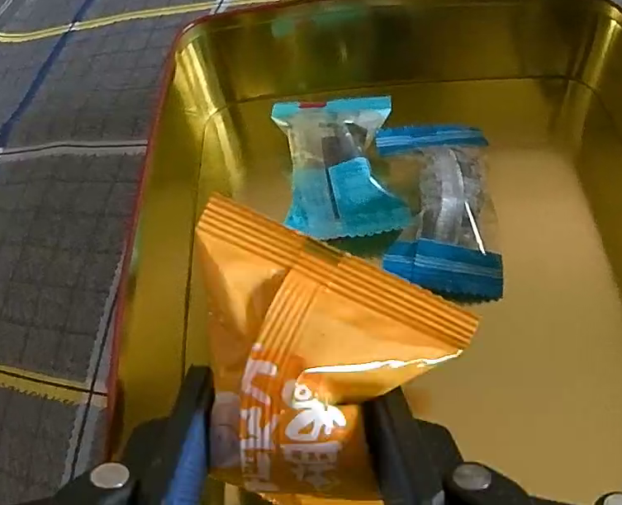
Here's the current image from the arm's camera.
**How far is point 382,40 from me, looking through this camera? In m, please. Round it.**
0.19 metres.

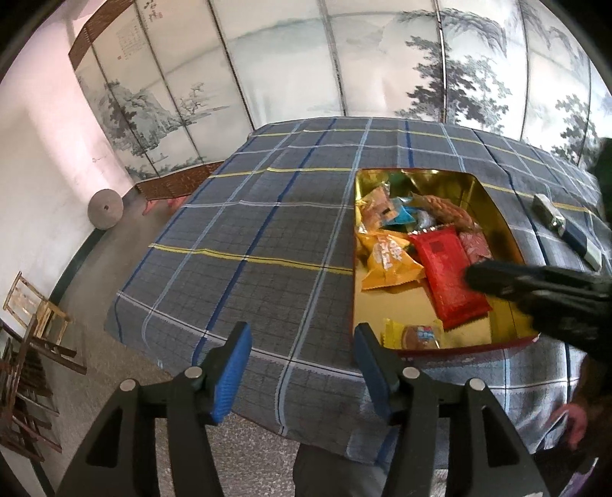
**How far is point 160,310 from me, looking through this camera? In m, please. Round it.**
0.27 metres.

